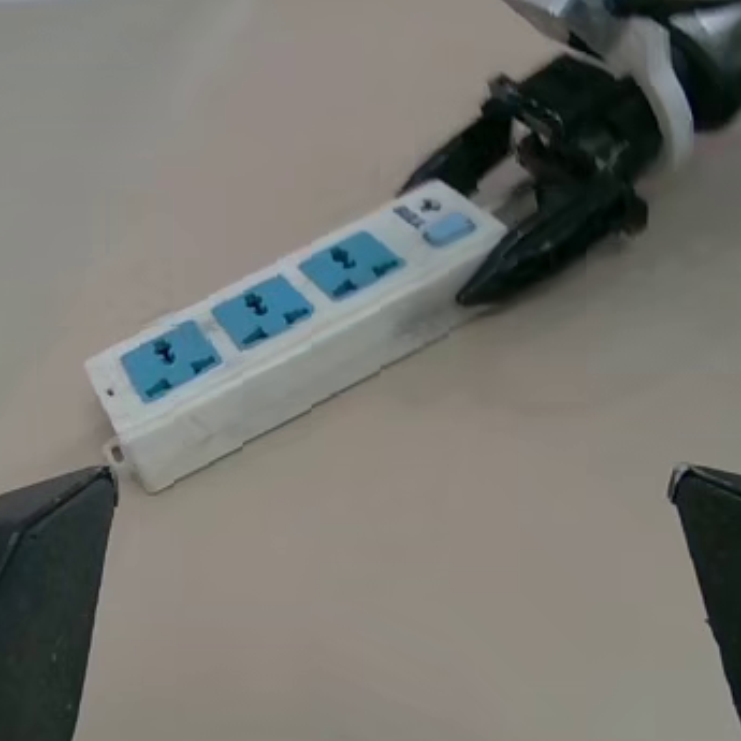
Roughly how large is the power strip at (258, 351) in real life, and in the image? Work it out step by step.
Actual size ≈ 17.8 cm
Edges: (115, 428), (500, 223)
Size in the image = √((500 − 115)² + (428 − 223)²) = 436 px
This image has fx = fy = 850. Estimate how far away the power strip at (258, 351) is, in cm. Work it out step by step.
Distance = focal length × actual size ÷ size in the image = 850 × 17.8 ÷ 436 = 34.7 cm
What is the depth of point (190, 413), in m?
0.325
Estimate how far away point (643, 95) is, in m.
0.350
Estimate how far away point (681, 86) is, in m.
0.352
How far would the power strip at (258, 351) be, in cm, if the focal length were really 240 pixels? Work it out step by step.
Distance = focal length × actual size ÷ size in the image = 240 × 17.8 ÷ 436 = 9.8 cm
